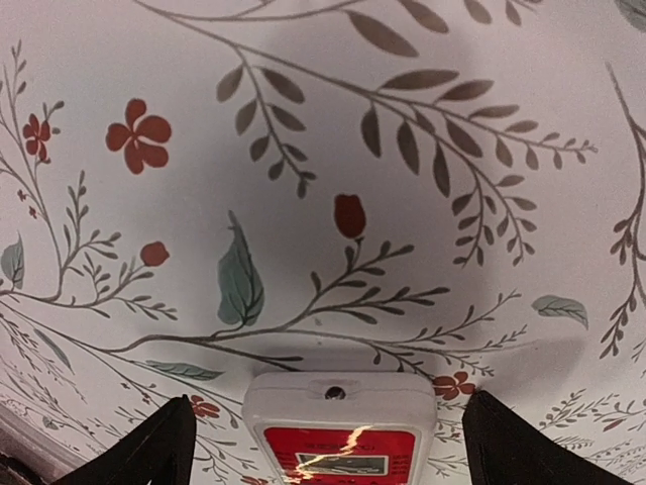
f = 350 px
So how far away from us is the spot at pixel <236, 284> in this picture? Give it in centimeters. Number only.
8
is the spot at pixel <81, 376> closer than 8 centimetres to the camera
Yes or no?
No.
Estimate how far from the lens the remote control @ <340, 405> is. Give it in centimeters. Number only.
8
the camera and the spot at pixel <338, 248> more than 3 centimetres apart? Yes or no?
Yes.
